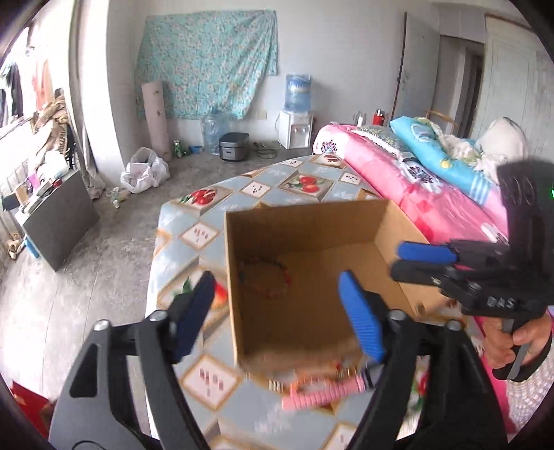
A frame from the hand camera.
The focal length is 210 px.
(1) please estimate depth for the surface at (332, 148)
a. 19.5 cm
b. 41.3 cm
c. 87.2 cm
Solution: c
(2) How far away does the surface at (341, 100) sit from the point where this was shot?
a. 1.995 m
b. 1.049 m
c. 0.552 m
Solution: a
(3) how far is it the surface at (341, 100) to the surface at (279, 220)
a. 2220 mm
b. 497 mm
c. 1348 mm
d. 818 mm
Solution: a
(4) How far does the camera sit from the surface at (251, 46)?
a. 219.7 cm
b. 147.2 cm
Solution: b
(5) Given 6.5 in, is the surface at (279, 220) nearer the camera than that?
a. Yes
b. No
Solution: b
